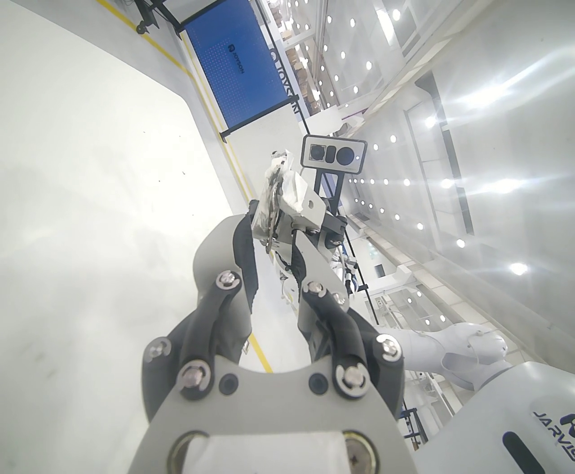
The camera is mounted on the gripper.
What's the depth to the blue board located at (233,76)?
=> It's 2.66 m away.
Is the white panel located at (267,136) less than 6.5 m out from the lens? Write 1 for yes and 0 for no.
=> 1
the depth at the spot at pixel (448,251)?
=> Its depth is about 4.64 m.
